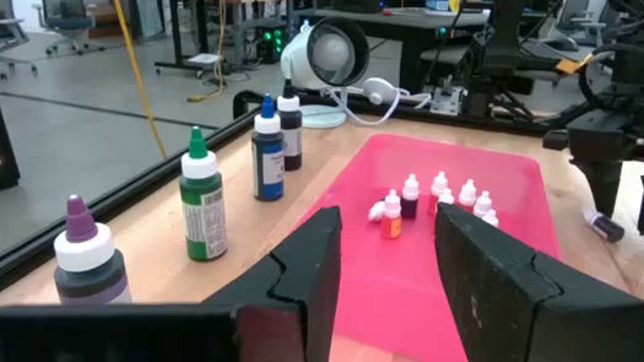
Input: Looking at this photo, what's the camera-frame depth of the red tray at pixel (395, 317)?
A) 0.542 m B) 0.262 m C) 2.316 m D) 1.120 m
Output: B) 0.262 m
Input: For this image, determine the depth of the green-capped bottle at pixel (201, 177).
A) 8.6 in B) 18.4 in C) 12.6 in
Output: C) 12.6 in
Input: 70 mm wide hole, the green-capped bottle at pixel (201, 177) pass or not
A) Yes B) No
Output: A) Yes
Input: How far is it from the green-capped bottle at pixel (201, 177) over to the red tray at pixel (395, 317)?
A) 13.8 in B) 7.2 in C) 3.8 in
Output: B) 7.2 in
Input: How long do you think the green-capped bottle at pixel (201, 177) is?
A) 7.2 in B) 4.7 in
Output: B) 4.7 in
